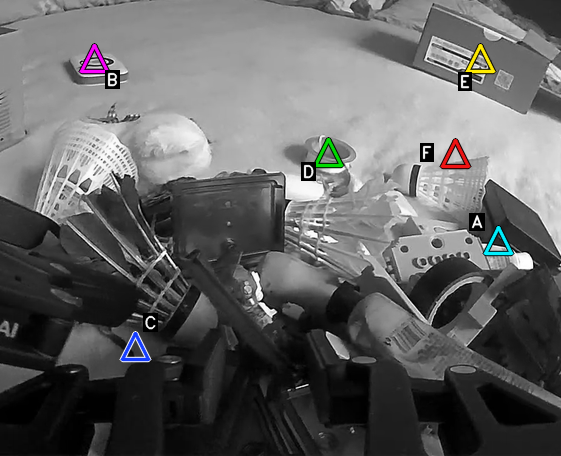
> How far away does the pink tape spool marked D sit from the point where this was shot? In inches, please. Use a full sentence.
The picture puts the pink tape spool marked D at a depth of 15.2 inches.
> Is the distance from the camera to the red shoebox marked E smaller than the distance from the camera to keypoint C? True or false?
false
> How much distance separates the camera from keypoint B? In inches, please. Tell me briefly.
Measured from the camera, keypoint B is 20.1 inches away.
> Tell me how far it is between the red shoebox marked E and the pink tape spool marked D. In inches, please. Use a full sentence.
The distance from the red shoebox marked E to the pink tape spool marked D is 20.9 inches.
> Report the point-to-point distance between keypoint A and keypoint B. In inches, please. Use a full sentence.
The real-world distance between keypoint A and keypoint B is approximately 19.6 inches.
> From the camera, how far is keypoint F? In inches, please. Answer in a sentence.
The distance from the camera to keypoint F comes out to 19.0 inches.
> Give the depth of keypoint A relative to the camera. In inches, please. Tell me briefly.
Keypoint A lies at roughly 11.4 inches from the camera.
